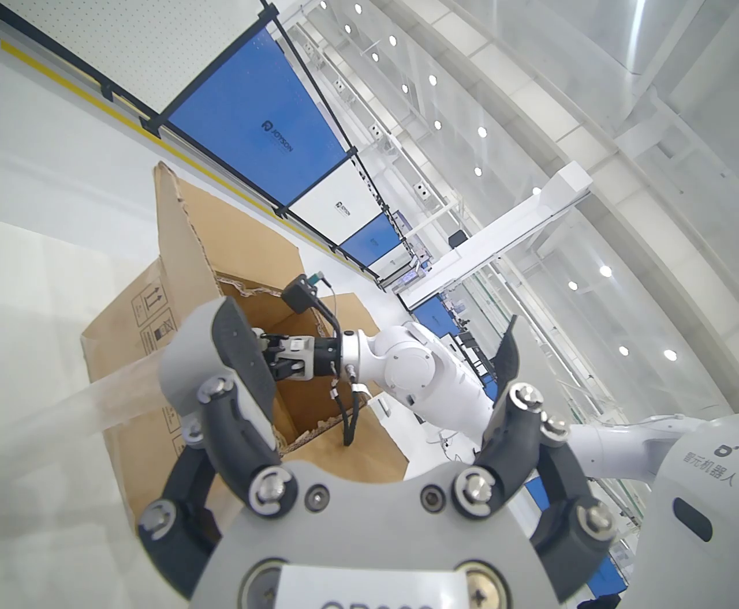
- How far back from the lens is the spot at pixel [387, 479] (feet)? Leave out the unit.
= 1.2
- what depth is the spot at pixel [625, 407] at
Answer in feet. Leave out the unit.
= 18.8
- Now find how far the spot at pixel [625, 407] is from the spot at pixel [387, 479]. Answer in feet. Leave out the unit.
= 26.0
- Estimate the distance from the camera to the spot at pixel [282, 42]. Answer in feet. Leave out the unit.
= 5.9
